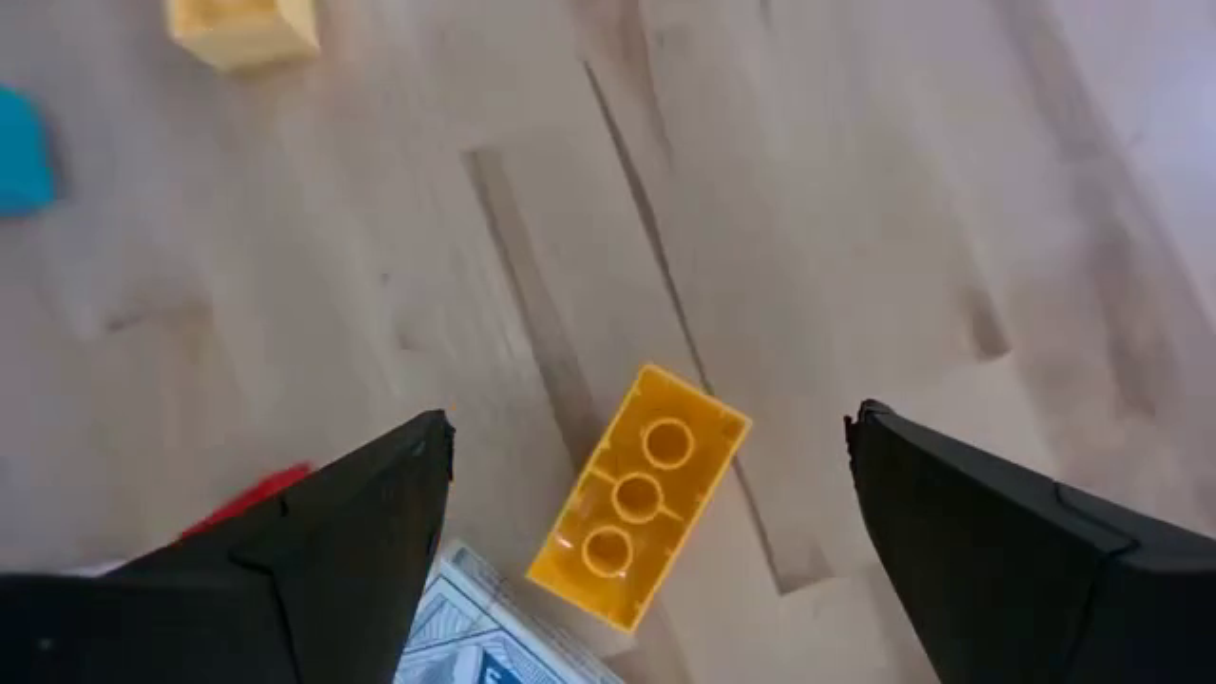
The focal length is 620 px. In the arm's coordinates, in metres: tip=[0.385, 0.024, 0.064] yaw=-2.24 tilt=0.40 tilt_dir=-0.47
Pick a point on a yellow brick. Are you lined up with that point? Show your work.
Yellow brick: at (673, 437)
Going straight down, the gripper lands at: (661, 415)
Error right in the image ≈ 0.003 m
Error up in the image ≈ -0.005 m
Image right, in the arm's axes = (cos(yaw), sin(yaw)) = (cos(-2.24), sin(-2.24)) = (-0.620, -0.784)
Image up, in the arm's axes = (-sin(yaw), cos(yaw)) = (0.784, -0.620)
Move = error right * image right + error up * image up = 0.003 * (-0.620, -0.784) + (-0.005) * (0.784, -0.620) = (-0.006, 0.001) m
Goal = tip + move = (0.385, 0.024) + (-0.006, 0.001) = (0.379, 0.025) m
Length of the move = sqrt((-0.006)^2 + 0.001^2) = 0.006 m
Lined up (within 0.02 m)? 0.006 < 0.02, so yes
